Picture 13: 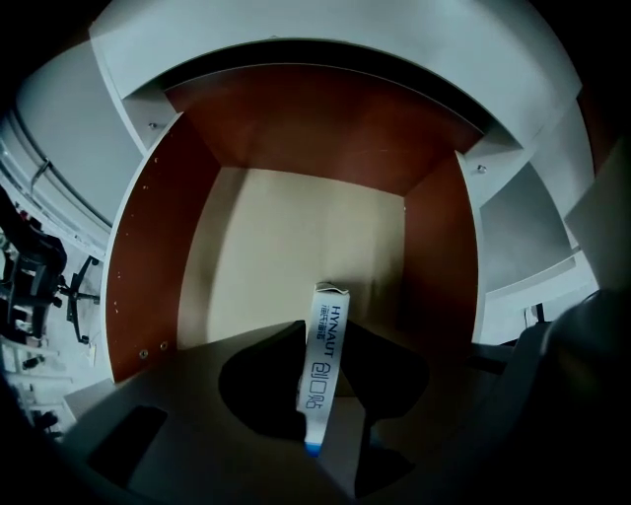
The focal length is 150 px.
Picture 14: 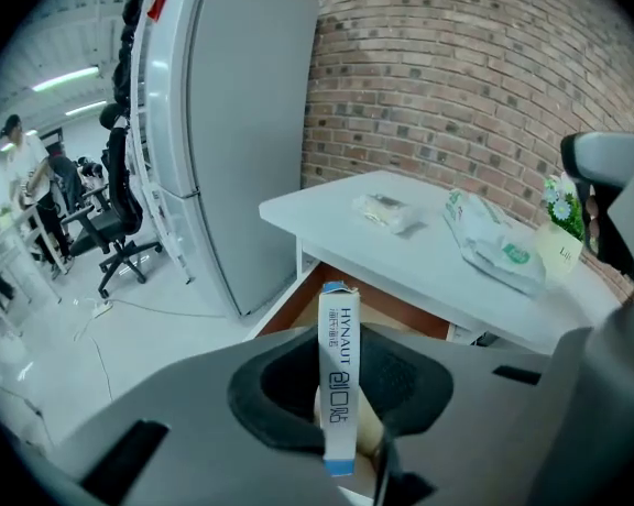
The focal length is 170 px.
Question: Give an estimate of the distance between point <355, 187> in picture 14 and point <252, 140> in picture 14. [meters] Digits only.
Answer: 0.419

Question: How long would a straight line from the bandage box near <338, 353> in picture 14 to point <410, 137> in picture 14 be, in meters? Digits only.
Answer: 0.715

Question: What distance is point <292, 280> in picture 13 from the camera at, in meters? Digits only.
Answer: 0.160

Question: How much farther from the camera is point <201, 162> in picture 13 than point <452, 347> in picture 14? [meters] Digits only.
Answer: 0.087

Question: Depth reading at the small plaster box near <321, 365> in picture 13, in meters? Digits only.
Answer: 0.079

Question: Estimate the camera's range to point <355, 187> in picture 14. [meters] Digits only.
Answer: 0.325

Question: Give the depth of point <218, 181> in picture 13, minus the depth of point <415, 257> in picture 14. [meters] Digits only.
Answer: 0.030

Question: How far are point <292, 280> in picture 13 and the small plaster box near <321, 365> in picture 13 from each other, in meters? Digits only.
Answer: 0.095

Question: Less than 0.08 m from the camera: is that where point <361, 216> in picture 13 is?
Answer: no

